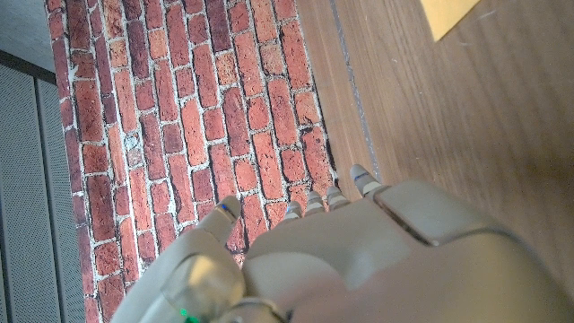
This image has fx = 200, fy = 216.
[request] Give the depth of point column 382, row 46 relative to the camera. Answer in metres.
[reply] Along the camera's viewing axis, point column 382, row 46 is 0.196 metres out.
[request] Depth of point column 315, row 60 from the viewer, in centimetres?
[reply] From the viewpoint of this photo, point column 315, row 60 is 50.0 centimetres away.
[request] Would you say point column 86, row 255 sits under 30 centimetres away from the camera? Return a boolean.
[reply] False
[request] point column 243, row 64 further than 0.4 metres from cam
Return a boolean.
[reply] True
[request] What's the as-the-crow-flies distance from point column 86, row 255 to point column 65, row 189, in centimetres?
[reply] As the crow flies, point column 86, row 255 to point column 65, row 189 is 88.3 centimetres.
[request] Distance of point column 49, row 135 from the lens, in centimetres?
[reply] Along the camera's viewing axis, point column 49, row 135 is 119.4 centimetres out.
